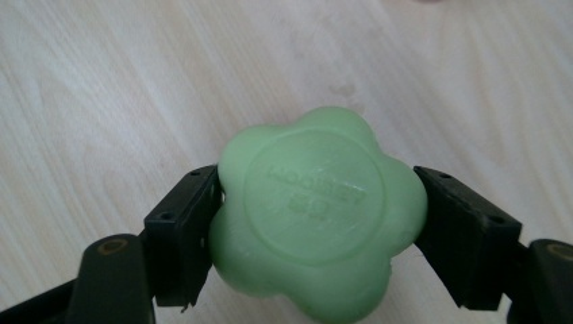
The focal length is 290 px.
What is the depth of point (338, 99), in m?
0.143
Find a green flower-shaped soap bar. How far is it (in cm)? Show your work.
Position in the image: (320, 215)
Opposite edges: (219, 172), (410, 244)
Apparent size = √((410 - 219)² + (244 - 172)²) = 204 px
Physical size ≈ 5.4 cm
Distance = focal length · physical size / apparent size = 290 · 5.4 / 204 = 7.7 cm
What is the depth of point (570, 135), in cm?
15.2
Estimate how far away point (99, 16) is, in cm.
13.4
